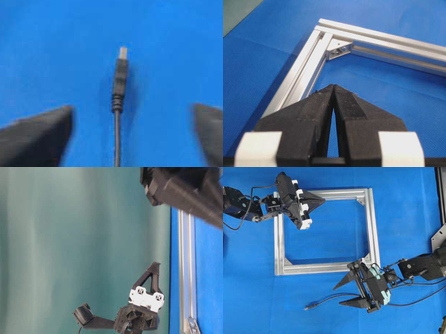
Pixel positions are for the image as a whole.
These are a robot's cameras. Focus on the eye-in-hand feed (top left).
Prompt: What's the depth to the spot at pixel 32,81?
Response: 293 millimeters.

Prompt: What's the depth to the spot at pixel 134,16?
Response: 330 millimeters.

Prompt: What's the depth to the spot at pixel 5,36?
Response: 315 millimeters.

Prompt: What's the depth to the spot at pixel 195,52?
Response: 313 millimeters.

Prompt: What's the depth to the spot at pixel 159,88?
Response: 294 millimeters.

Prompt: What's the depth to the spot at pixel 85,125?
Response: 275 millimeters.

